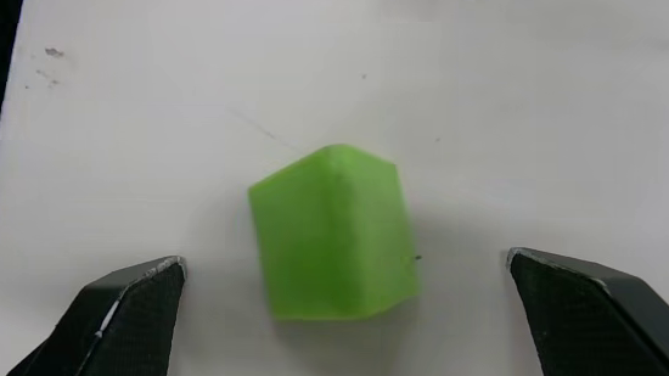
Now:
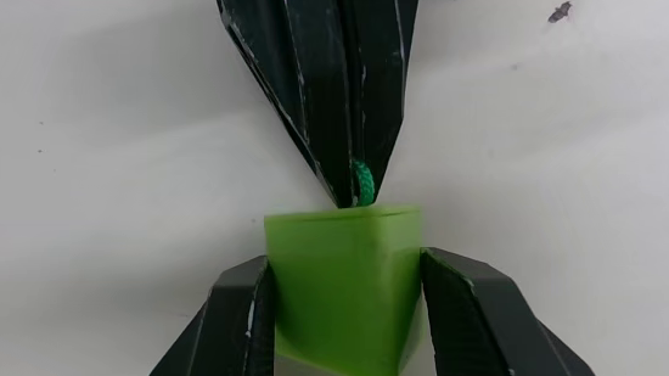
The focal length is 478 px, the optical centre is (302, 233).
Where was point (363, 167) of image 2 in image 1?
moved
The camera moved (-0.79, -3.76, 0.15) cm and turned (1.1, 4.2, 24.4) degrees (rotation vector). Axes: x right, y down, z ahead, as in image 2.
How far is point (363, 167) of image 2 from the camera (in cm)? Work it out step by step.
In image 1: it moved, so can't triangulate
Depth ≈ 9.0 cm
